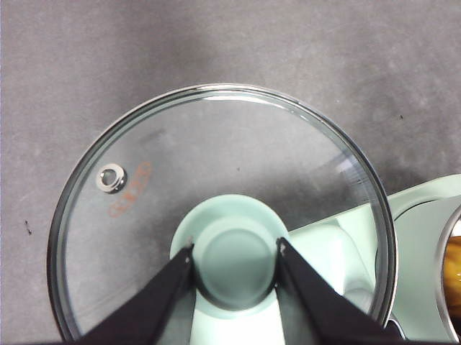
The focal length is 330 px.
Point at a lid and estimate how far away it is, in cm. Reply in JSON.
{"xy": [197, 144], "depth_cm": 38.0}
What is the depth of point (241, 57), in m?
0.414
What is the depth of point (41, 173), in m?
0.358
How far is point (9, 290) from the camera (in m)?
0.331
